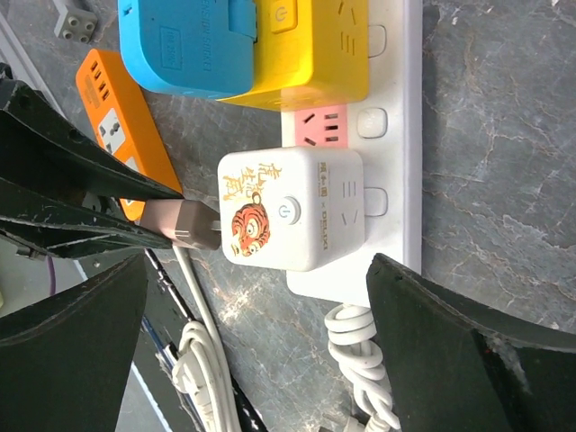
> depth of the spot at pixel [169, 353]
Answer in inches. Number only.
15.0
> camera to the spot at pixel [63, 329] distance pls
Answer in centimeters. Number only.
8.1
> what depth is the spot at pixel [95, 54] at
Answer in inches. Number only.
13.3
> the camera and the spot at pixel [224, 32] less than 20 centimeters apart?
yes
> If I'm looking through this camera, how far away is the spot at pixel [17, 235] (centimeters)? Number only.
22.0
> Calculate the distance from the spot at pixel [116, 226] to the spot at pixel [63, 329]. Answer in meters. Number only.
0.163
